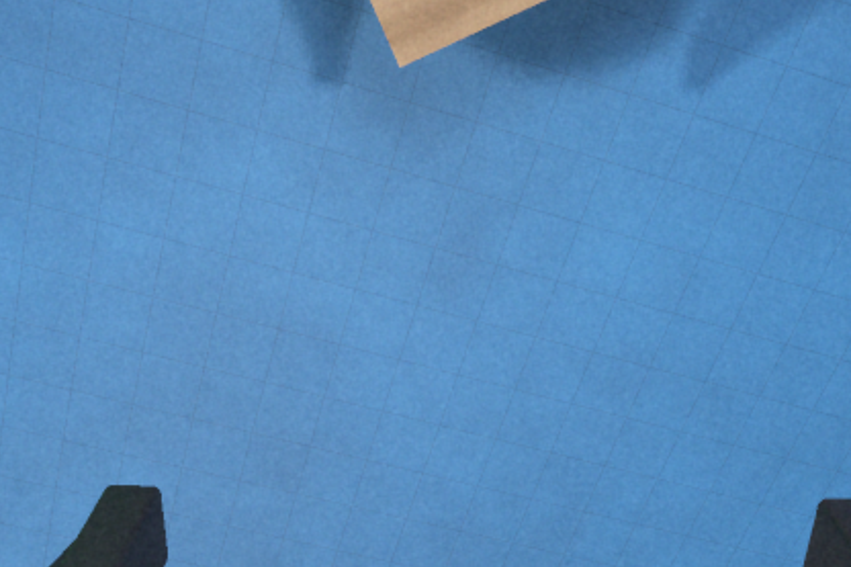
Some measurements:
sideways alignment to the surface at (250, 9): 50mm to the left
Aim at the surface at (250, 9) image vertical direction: up
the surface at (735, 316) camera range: 248mm
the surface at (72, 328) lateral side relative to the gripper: left
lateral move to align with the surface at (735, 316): 83mm to the right
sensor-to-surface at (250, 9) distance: 211mm
